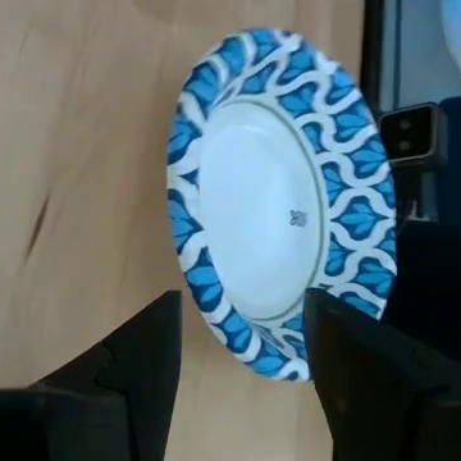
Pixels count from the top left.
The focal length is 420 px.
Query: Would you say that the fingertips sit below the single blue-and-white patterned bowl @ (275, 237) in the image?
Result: yes
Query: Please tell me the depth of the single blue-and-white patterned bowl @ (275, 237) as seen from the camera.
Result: 26.8 centimeters
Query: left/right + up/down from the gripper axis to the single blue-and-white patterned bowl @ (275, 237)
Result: right: 4.1 centimeters, down: 3.8 centimeters
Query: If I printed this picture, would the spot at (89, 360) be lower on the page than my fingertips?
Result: yes
